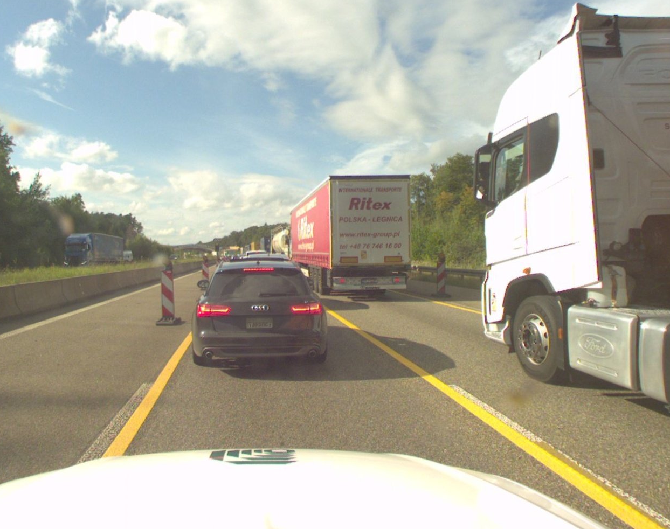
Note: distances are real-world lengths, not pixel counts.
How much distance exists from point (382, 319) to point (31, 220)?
6964 cm

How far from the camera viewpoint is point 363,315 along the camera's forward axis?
1315cm

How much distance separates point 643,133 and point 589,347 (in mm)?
2237

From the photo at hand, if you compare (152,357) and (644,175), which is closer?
(644,175)

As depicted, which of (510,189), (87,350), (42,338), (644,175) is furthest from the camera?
(42,338)

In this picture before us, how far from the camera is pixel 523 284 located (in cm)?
713

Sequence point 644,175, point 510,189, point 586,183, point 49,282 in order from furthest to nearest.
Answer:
point 49,282
point 510,189
point 644,175
point 586,183

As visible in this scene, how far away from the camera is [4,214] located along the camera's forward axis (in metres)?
51.1

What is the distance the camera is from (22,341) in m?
8.69

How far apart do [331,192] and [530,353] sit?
407 inches

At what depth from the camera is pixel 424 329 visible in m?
10.8

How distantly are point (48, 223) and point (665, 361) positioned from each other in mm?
66668

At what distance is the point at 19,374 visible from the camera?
6196 mm

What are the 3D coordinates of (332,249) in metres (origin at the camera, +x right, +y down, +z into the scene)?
(-0.24, -0.47, 16.62)

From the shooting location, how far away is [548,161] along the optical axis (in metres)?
6.18

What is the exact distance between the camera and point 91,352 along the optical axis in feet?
25.7

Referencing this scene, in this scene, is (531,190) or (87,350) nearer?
(531,190)

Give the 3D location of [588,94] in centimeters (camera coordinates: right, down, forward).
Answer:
(248, -171, 579)

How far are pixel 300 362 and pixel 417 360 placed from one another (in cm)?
181

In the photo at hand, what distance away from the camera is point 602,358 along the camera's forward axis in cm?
541

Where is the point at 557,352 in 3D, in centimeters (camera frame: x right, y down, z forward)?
(234, 95, 627)

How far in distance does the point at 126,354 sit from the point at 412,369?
4.26 meters

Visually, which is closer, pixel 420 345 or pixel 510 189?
pixel 510 189
